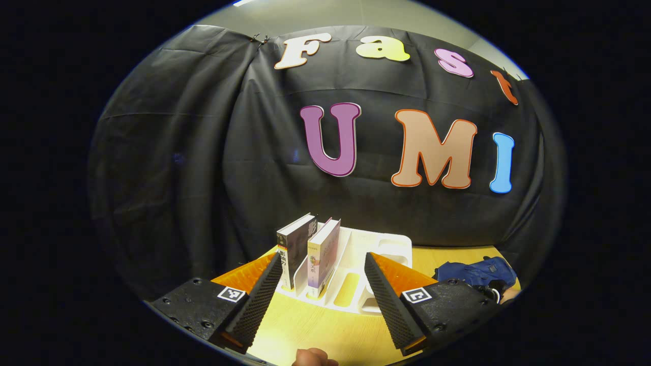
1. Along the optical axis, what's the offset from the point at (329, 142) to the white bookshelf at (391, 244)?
About -198 mm.
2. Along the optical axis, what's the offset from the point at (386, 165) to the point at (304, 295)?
About -205 mm.
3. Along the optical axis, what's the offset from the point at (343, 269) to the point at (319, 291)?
About -137 mm.
